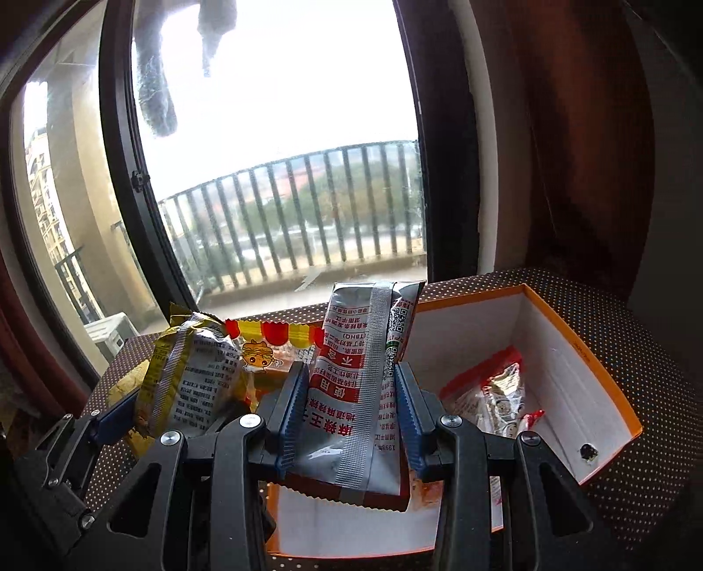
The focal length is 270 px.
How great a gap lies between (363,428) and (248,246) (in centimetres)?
66.6

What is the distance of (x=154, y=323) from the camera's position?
84.80 inches

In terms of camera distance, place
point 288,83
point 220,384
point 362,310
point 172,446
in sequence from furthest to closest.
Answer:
1. point 288,83
2. point 362,310
3. point 220,384
4. point 172,446

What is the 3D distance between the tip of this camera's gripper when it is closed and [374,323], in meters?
0.029

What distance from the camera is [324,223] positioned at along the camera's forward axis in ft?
2.165

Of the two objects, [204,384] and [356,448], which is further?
[204,384]

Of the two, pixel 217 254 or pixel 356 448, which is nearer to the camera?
pixel 356 448

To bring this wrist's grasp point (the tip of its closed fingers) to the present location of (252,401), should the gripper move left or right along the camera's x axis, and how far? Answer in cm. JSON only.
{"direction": "left", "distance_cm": 4.9}

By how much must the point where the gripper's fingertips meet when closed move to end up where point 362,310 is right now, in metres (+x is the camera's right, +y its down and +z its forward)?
(0.006, -0.032, 0.012)

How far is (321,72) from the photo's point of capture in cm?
44.6

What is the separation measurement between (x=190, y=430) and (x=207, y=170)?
2.132 ft

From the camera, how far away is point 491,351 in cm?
32.9

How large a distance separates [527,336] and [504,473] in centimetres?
28.4

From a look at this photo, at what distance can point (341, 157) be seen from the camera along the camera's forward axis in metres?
0.572

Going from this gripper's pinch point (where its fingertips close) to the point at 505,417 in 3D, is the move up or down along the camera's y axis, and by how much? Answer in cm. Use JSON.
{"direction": "down", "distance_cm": 6.9}

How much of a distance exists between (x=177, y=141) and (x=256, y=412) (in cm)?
71.5

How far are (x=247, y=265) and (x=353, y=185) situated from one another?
0.351 meters

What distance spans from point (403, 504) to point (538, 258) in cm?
64.3

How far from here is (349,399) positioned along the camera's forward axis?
11.0 cm

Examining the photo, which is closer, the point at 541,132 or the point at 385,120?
the point at 541,132

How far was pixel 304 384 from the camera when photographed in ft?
0.355

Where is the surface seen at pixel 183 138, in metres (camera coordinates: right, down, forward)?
(-0.410, -0.406, 0.485)

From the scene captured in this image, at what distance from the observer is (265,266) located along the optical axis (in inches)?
28.04

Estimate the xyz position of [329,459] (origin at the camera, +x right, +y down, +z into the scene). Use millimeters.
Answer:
(-8, 59, 90)

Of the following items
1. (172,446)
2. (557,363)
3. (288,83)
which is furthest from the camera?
(288,83)

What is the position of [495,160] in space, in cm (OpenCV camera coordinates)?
(29.9, -29.1, 44.4)

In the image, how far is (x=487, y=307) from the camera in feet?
0.967
